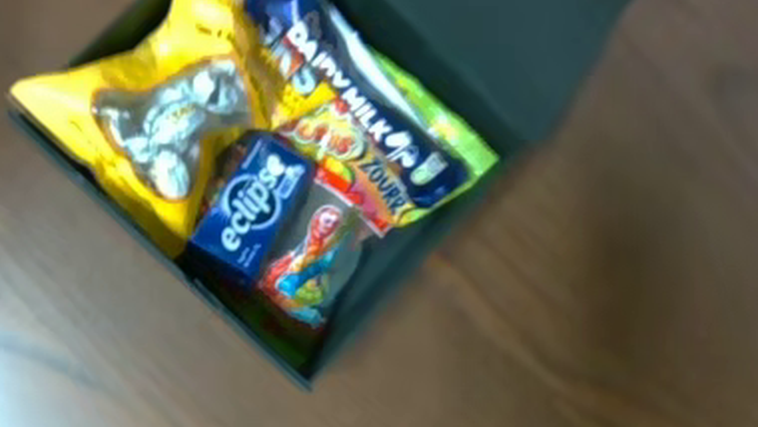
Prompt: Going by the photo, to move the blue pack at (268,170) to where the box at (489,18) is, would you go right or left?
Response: right

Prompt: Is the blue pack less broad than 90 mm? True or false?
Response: true

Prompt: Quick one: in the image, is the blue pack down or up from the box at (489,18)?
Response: down

